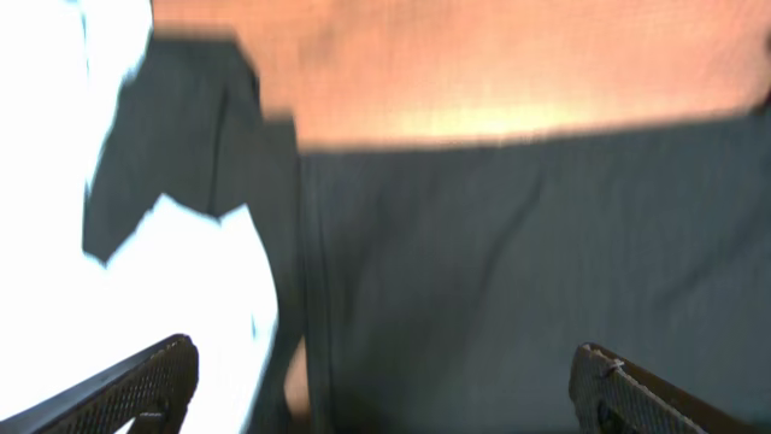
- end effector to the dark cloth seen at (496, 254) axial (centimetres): 20.7
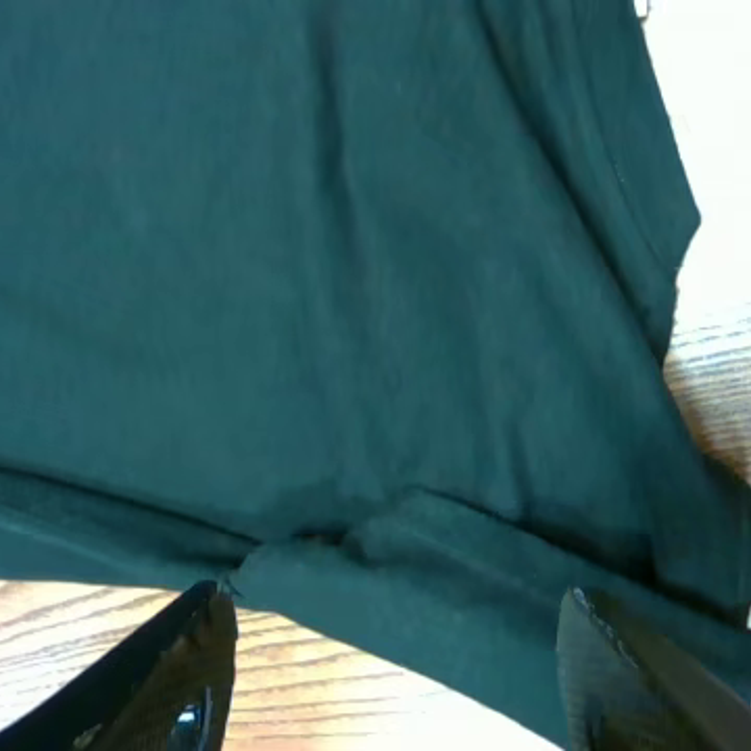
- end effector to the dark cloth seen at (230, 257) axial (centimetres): 20.7
